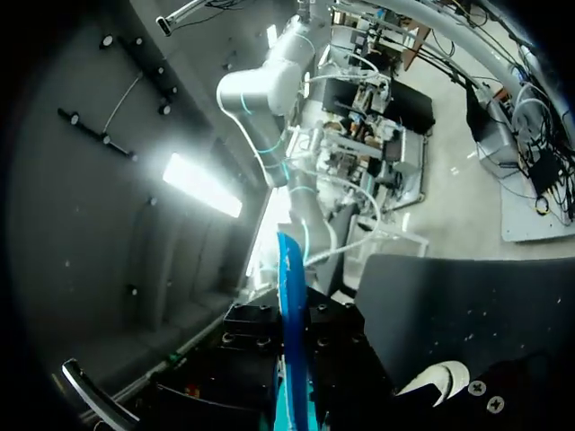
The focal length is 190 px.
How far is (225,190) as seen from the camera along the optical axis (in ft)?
9.26

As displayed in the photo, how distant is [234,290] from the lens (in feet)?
17.49

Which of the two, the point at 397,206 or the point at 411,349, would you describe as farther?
the point at 397,206

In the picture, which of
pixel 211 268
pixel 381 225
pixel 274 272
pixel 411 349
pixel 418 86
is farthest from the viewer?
pixel 211 268

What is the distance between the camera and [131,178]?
1633mm

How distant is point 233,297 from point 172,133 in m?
4.86

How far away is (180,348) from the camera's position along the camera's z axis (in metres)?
2.71

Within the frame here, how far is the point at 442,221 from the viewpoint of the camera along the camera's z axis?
1133 millimetres

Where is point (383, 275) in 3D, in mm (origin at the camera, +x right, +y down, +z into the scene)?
(273, 165, 513)

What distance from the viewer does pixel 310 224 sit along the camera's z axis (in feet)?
1.50

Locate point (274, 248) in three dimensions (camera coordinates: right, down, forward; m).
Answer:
(-0.040, 0.060, 0.412)

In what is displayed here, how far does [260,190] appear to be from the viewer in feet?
16.90

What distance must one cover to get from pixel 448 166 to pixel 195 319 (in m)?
5.11

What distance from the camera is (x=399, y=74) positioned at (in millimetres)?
2506

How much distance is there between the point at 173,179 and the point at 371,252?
262.4cm

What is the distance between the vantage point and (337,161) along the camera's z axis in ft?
13.28

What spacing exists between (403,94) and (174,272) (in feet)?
14.90

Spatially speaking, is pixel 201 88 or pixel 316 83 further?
pixel 316 83

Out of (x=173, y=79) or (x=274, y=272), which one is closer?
(x=274, y=272)

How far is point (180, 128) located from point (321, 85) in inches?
175.05

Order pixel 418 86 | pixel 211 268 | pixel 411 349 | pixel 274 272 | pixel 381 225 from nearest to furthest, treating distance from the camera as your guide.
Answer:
pixel 411 349, pixel 274 272, pixel 381 225, pixel 418 86, pixel 211 268

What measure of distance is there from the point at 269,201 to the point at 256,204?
0.39 metres

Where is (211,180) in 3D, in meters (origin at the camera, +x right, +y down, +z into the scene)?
(-1.089, -0.545, 2.348)
